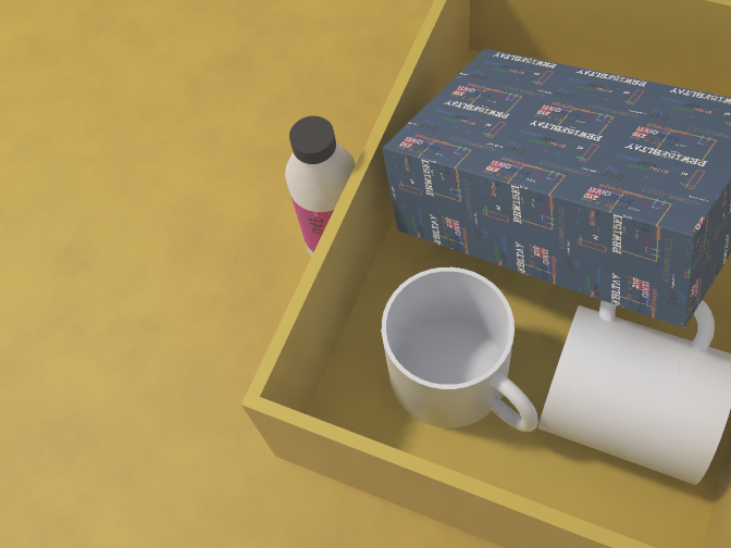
**Give an estimate of the distance between the box at <584, 178> and the spot at pixel <279, 386>. (Unit: meters)**
0.230 metres

**From the camera, how far is the box at <584, 178>? (Unit: meters)**
0.552 metres

**Judge whether the mug at <453, 349> lies more than 2 metres away from the camera. (Y/N)**
N

**How far does the bottle at <316, 175> lie from the point of view of this shot? (Unit: meters)**
0.620 metres

**For this image, is the spot at pixel <722, 395> less than 0.8 metres away from the camera? (Y/N)**
Y

**The spot at pixel <279, 386> and the spot at pixel <27, 278>: which is further from the camera?**
The spot at pixel <27, 278>

**i need the depth for the spot at pixel <332, 443>
(Unit: meters)**
0.549 metres

